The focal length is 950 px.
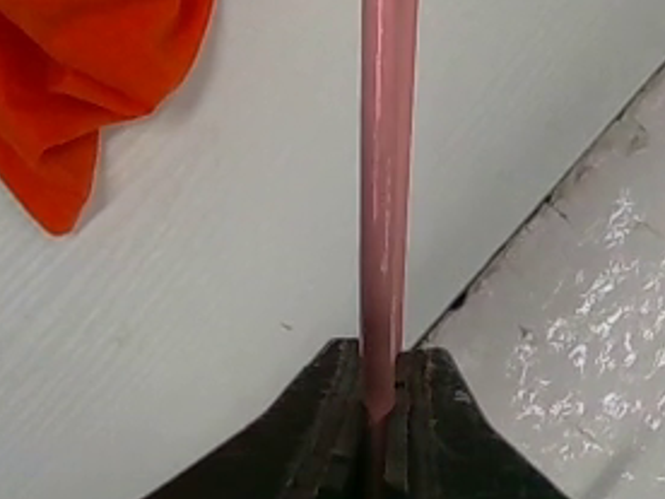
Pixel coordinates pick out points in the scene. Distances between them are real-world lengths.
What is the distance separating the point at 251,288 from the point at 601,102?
15.2 cm

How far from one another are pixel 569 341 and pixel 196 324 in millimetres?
146

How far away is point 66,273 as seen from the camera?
325 millimetres

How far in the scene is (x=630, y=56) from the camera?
1.181ft

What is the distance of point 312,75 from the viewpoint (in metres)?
0.335

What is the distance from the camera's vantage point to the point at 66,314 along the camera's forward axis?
0.327 m

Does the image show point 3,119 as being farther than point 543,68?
No

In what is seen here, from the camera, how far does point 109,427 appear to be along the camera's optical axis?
0.335 meters

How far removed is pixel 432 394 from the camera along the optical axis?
0.114 metres

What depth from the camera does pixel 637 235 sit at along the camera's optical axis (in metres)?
0.370

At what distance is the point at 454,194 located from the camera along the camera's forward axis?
13.85 inches

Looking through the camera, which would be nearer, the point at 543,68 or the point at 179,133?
the point at 179,133

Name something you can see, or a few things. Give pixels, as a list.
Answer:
- pink wire [381, 25]

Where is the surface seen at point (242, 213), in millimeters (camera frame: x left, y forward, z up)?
(31, 335, 13)

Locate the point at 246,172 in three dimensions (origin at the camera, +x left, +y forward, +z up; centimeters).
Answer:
(2.9, 33.4, 2.7)

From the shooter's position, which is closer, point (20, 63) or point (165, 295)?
point (20, 63)

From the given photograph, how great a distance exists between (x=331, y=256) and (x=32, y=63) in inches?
4.71

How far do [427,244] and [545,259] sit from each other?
0.049 metres
